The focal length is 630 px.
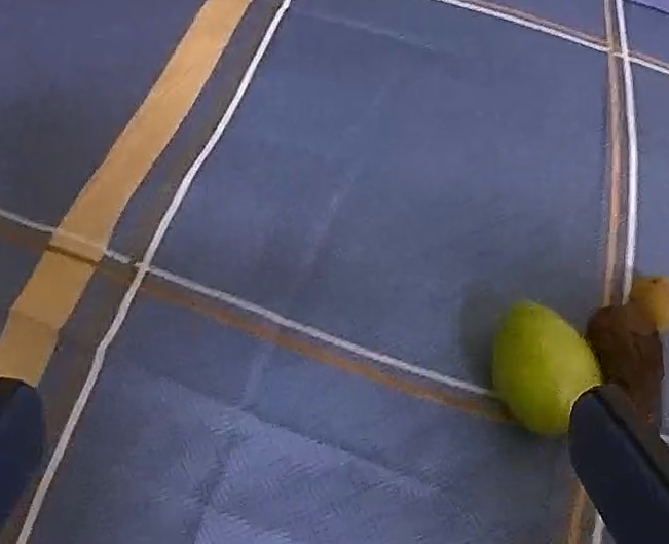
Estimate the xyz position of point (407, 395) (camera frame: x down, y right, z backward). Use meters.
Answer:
(0.046, 0.027, -0.231)

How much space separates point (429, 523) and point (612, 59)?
0.27 m

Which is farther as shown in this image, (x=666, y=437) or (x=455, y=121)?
(x=455, y=121)

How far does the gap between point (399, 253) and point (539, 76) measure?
13.9 centimetres

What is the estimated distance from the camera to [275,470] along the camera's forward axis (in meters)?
0.21

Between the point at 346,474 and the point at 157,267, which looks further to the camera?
the point at 157,267

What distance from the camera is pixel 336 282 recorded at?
0.828 ft

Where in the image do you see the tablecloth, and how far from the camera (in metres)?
(292, 112), 0.295 metres

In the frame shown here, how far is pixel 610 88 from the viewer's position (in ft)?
1.03

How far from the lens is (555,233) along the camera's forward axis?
0.878 ft

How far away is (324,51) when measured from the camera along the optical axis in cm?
31.8

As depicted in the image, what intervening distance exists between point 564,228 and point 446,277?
0.06 meters

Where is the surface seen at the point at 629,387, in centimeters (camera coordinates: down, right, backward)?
(4.5, 10.8, -21.3)

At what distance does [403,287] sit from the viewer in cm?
25.3

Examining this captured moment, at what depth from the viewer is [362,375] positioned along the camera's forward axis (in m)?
0.23

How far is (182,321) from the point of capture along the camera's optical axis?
0.24 metres

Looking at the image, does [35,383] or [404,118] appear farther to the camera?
[404,118]

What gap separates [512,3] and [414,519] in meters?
0.30
